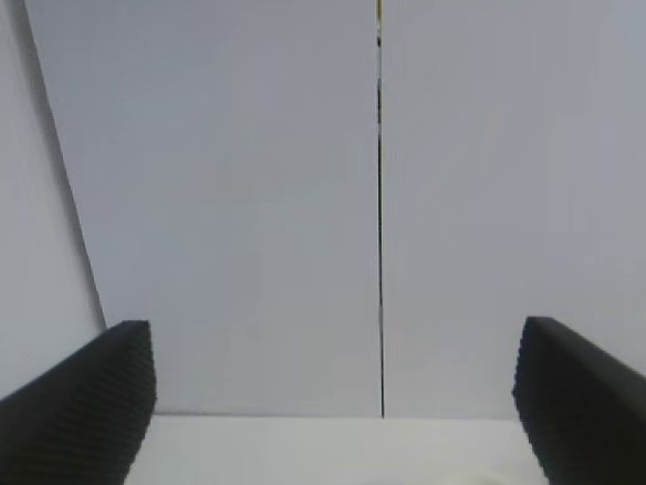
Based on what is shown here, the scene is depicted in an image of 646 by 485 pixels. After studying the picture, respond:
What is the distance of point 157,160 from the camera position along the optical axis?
2.270 feet

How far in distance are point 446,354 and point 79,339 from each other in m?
0.506

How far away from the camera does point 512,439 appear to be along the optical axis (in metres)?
0.792

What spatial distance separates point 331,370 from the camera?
0.809 m

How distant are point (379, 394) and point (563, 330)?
737 mm

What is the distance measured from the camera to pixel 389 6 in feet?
1.927

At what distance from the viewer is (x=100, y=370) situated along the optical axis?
99 mm

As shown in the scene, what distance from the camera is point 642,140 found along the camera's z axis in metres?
0.624

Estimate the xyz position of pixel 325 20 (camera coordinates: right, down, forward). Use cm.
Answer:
(0.3, -23.6, 60.0)

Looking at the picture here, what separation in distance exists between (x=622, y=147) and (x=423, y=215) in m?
0.233

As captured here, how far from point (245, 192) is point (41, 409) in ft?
2.042

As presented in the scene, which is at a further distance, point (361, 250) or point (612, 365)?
point (361, 250)

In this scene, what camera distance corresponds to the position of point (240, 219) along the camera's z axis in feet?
2.350

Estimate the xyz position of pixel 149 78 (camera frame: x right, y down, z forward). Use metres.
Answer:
(-0.195, -0.186, 0.648)

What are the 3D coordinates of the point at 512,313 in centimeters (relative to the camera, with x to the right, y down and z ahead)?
(24.7, 9.3, 74.2)

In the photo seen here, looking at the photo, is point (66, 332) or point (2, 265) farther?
point (66, 332)

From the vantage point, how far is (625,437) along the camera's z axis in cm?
8.4

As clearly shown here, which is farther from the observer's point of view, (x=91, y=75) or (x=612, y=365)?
(x=91, y=75)

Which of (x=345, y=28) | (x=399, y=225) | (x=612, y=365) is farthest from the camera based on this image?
(x=399, y=225)

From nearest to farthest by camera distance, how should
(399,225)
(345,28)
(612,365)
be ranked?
(612,365)
(345,28)
(399,225)

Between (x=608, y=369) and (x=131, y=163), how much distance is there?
67.4cm

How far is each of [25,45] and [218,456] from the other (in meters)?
0.572

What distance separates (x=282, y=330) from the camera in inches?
30.95
